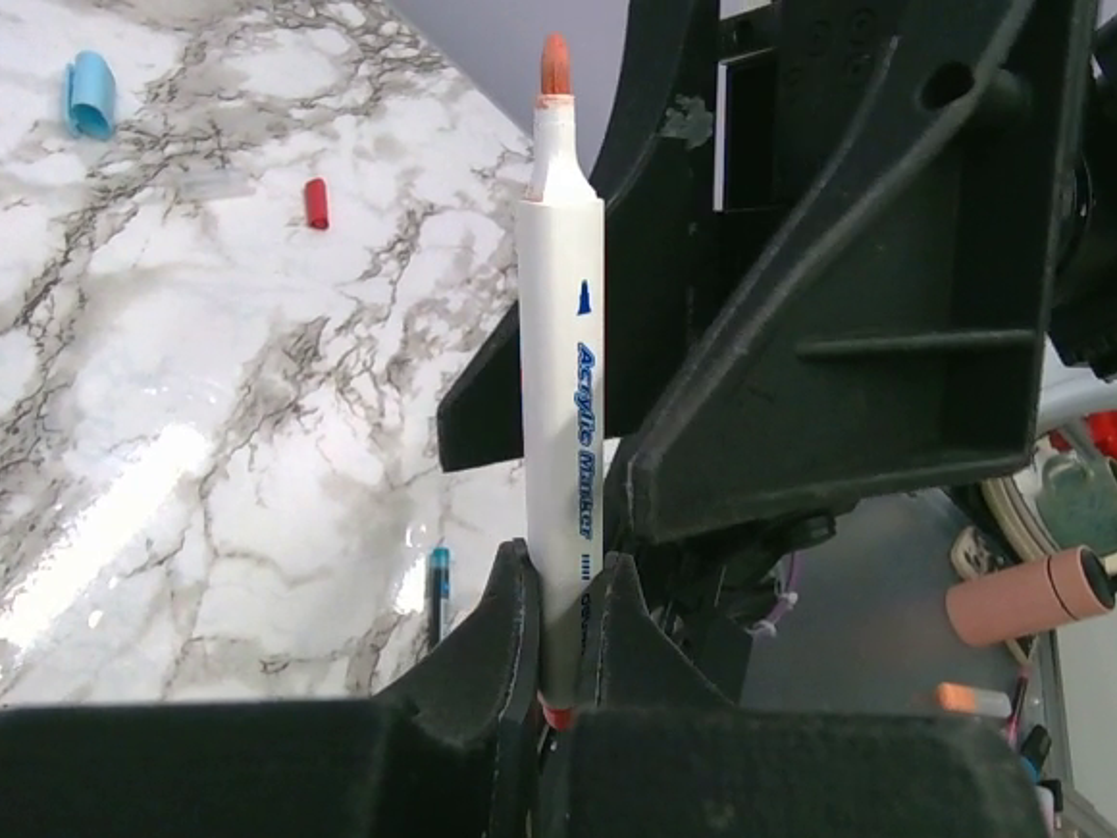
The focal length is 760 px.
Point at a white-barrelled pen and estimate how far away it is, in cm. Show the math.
Position in the image: (569, 368)
Opposite edges: (520, 370), (603, 370)
Size in pixels = 603 - 520 = 83 px
Real size ≈ 1.2 cm
Depth = focal length · real size / size in pixels = 760 · 1.2 / 83 = 11.0 cm
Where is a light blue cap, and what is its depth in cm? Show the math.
Position in the image: (91, 93)
Opposite edges: (88, 51), (88, 137)
Size in pixels = 137 - 51 = 86 px
Real size ≈ 4.4 cm
Depth = focal length · real size / size in pixels = 760 · 4.4 / 86 = 38.9 cm
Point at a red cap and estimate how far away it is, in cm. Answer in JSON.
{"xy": [318, 203], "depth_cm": 46.6}
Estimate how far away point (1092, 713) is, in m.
2.001
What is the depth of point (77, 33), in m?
0.415
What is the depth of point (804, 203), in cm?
11.6
